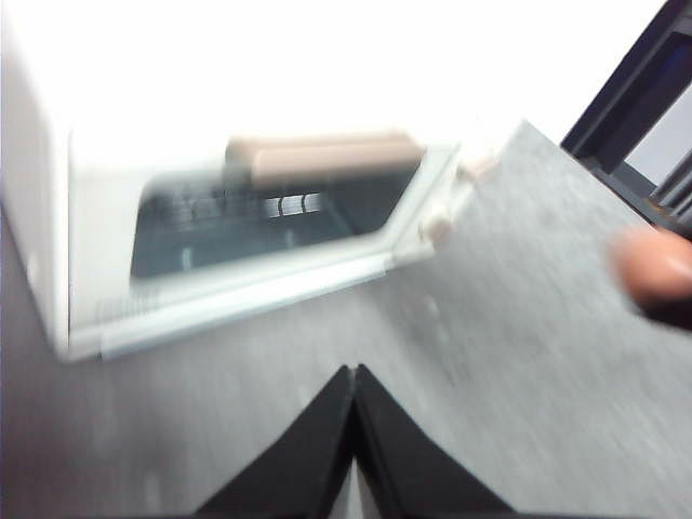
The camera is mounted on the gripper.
Question: ok so pixel (497,210) and the oven at (237,233), which one is further away from the camera in this shot
Answer: pixel (497,210)

Question: Tell me how far it is between pixel (213,366) and the oven at (237,233).
Answer: 13.6 centimetres

Question: Depth to pixel (521,349), please.
Answer: 53.5 centimetres

Question: How far from the camera would you say pixel (213,366) is?
Answer: 38.4 centimetres

Question: Can you tell how far pixel (433,306) is from the camera?
Answer: 52.9 centimetres

Question: Which sits closer to the camera, pixel (145,443) or pixel (543,301), in this frame?
Answer: pixel (145,443)

